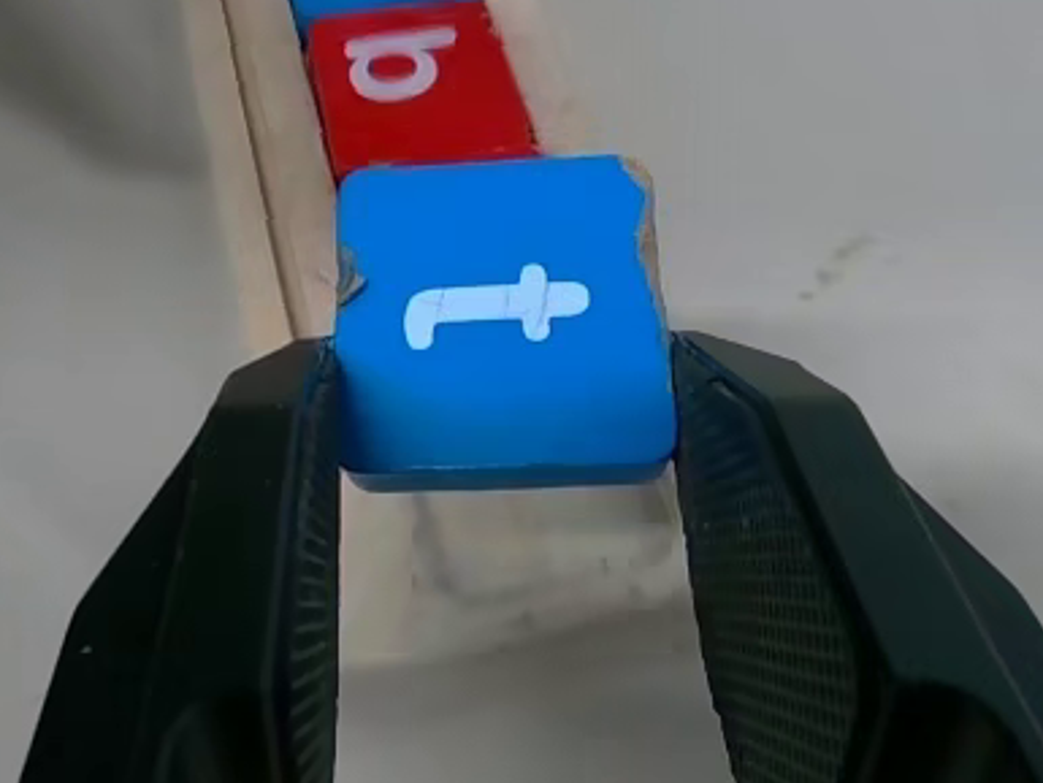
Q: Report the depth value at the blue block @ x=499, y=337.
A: It's roughly 0.097 m from the lens.
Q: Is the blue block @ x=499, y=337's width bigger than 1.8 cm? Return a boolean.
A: True
